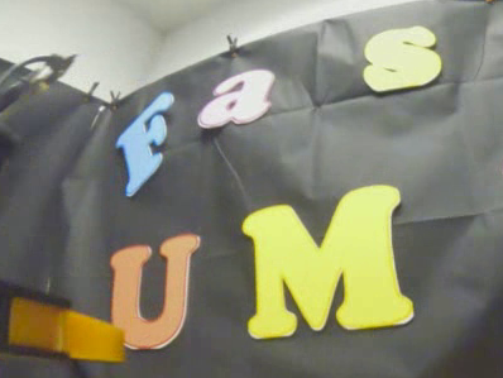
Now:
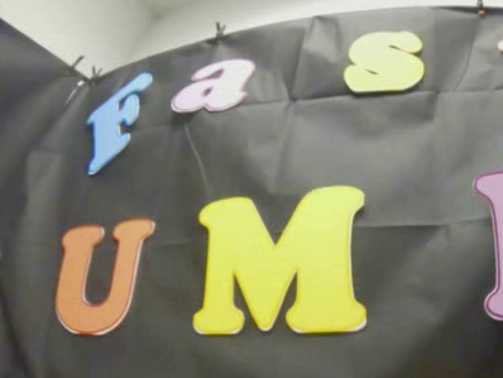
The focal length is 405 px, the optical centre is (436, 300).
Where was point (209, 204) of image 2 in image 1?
[250, 214]
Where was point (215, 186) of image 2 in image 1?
[253, 196]
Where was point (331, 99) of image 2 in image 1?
[355, 100]
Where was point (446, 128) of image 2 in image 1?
[471, 118]
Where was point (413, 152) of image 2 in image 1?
[442, 145]
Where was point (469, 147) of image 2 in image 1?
[496, 135]
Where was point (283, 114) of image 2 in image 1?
[310, 120]
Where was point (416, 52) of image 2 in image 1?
[431, 46]
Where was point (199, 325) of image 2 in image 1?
[253, 331]
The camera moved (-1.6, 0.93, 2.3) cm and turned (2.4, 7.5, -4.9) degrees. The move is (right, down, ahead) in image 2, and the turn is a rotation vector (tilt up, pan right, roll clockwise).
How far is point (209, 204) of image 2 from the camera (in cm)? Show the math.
Same point in image 1: (250, 214)
Lens distortion: too large to triangulate
Depth ≈ 74.7 cm
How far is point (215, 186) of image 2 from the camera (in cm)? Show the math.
Same point in image 1: (253, 196)
Lens distortion: too large to triangulate
Depth ≈ 75.8 cm
